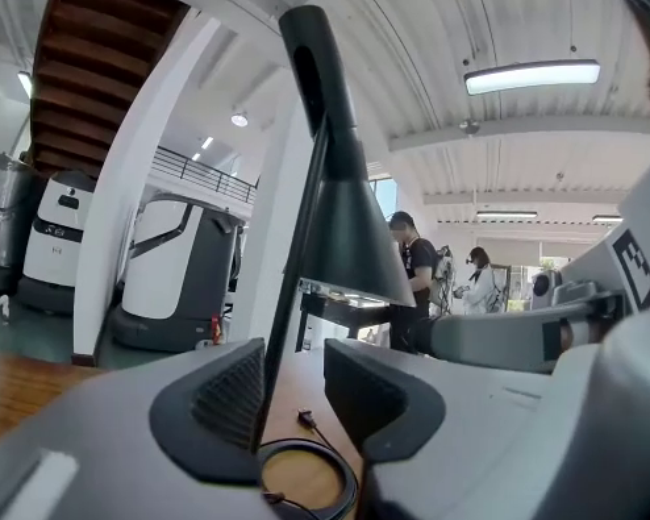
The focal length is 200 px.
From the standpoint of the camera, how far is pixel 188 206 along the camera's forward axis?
1.050 m

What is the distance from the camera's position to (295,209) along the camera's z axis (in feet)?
3.670

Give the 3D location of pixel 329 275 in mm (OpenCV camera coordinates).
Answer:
(4, 12, 153)

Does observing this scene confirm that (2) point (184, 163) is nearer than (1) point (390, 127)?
No

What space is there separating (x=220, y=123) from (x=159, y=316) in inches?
254.70

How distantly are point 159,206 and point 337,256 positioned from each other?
1328mm

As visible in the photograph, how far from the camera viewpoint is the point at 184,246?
1.054m

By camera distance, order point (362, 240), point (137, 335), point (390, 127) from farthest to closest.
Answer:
1. point (390, 127)
2. point (137, 335)
3. point (362, 240)

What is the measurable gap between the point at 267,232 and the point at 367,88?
6.251ft

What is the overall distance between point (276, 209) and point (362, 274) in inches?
38.15

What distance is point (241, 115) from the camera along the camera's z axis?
4.914 meters

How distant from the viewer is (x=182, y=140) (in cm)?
441.9

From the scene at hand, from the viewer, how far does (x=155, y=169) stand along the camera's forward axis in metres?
4.144

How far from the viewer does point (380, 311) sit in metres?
1.415

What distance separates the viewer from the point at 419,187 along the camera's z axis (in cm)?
356.3

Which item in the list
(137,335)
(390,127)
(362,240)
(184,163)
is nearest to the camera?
(362,240)

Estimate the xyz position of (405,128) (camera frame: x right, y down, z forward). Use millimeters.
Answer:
(1065, -1619, 2159)

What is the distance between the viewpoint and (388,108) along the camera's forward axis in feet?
6.202

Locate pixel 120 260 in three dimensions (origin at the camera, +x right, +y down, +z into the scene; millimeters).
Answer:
(-2113, 41, 1435)

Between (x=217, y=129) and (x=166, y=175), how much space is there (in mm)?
2180

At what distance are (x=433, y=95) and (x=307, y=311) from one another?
7.968 ft

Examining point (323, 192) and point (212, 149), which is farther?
point (212, 149)
